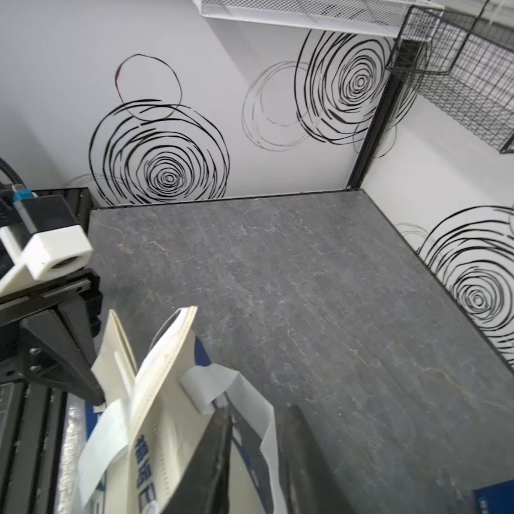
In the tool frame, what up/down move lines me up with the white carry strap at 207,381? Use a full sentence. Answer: The gripper's vertical error to the white carry strap at 207,381, expressed in its own frame, is 0.076 m down.
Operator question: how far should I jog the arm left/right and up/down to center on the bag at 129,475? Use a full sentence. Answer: To face the bag at 129,475 head-on, the hand should translate 0.066 m left and 0.072 m down.
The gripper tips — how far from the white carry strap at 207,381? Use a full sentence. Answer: From the fingertips, the distance to the white carry strap at 207,381 comes to 0.118 m.
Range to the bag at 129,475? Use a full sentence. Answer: From where the picture was taken, the bag at 129,475 is about 0.147 m away.
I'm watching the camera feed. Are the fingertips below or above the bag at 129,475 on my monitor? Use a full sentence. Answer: In the camera image, the fingertips are above the bag at 129,475.
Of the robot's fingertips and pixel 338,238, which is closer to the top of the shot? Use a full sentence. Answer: Pixel 338,238 is nearer the top of the shot than the robot's fingertips.
